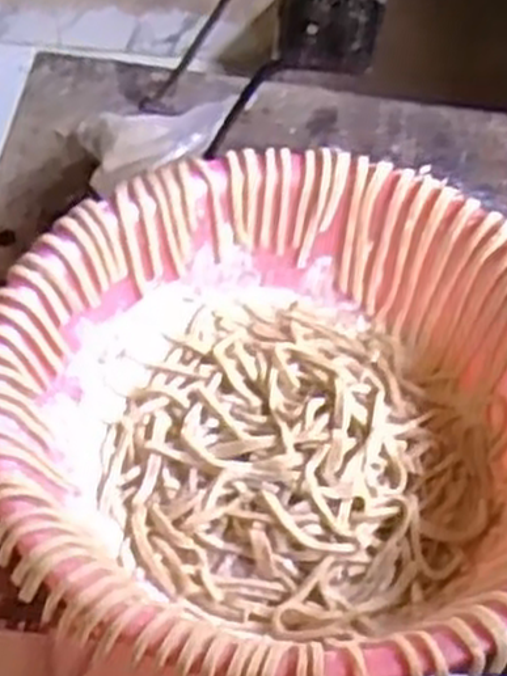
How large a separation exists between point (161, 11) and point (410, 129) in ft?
4.76

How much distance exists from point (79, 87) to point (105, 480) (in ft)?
1.49

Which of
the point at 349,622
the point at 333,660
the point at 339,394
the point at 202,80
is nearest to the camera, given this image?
the point at 333,660

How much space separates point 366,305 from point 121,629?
14.79 inches

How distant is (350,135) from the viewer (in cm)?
103.7

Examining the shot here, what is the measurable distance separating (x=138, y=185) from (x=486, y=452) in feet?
1.07

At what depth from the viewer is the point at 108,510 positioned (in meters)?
0.72

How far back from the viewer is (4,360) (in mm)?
675

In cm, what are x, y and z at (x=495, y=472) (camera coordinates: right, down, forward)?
(17.9, 9.9, 75.3)

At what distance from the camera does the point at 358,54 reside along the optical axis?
29.74 inches

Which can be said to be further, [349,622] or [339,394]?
[339,394]

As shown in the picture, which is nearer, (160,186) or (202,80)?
(160,186)

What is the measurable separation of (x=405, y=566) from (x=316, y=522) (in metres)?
0.07

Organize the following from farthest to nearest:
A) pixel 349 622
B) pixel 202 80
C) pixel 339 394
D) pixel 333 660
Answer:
pixel 202 80, pixel 339 394, pixel 349 622, pixel 333 660

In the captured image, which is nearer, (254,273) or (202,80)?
(254,273)

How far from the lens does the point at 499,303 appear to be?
0.78 meters

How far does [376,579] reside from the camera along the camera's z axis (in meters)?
0.70

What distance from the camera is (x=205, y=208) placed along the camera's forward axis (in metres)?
0.81

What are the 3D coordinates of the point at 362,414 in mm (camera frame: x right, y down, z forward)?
(81, 57, 765)

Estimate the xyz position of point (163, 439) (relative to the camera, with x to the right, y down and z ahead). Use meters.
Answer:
(-0.066, 0.075, 0.762)

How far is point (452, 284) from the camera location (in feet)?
2.63

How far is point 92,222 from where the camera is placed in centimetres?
75.6

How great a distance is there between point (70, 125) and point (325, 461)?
0.45 meters
